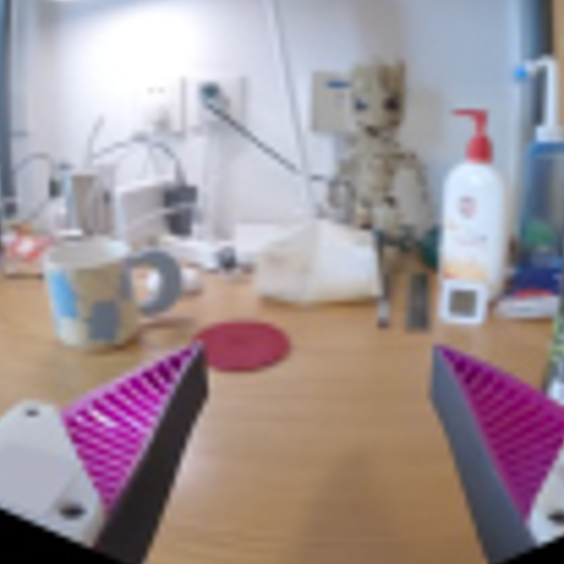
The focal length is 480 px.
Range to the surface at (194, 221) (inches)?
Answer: 27
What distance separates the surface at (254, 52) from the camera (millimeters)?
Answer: 618
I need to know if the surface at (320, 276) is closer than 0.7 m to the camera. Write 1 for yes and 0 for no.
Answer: 1
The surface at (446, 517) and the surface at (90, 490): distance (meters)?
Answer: 0.24
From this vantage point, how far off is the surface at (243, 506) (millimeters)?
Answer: 274
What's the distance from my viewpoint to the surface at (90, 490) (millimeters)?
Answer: 79
